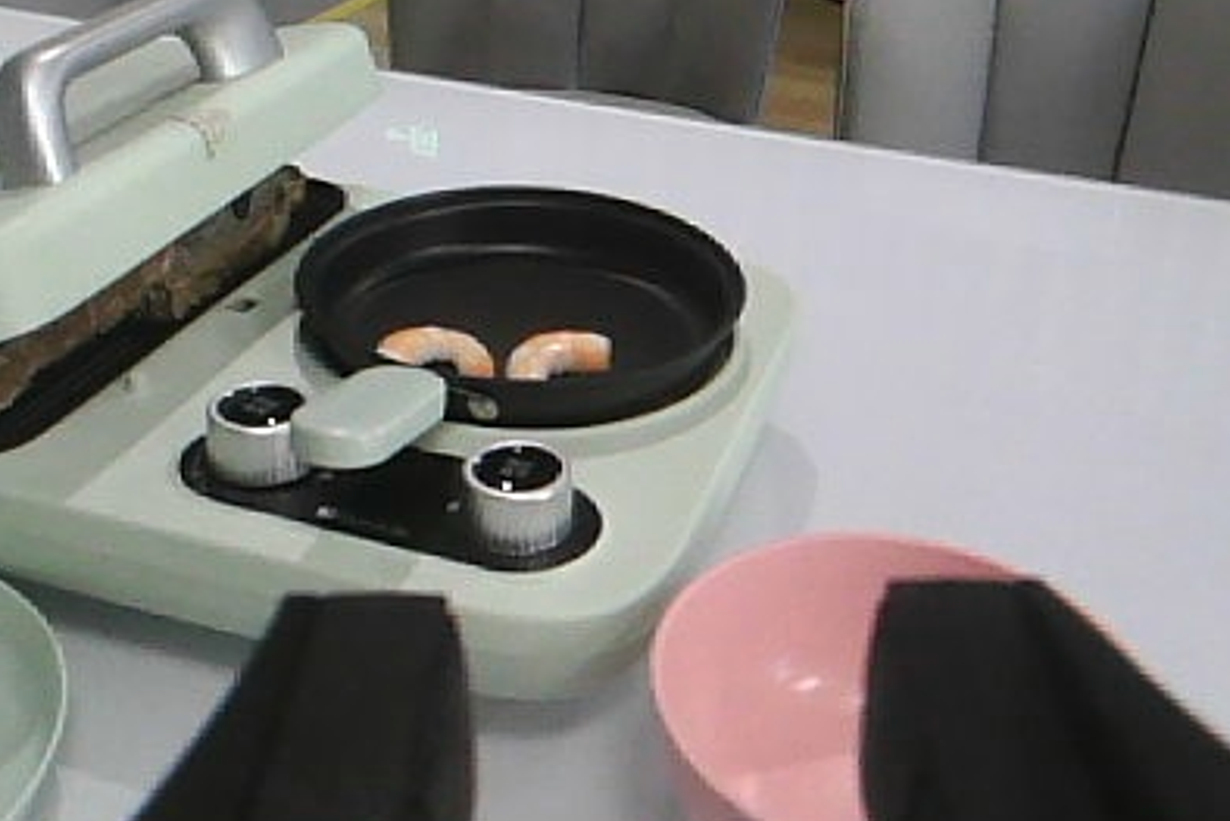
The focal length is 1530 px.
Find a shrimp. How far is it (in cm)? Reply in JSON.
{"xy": [463, 344], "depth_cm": 54.5}
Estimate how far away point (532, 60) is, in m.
1.872
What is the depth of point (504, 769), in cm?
44.7
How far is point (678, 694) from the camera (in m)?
0.407
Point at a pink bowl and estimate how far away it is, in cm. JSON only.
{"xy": [760, 644], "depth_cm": 43.6}
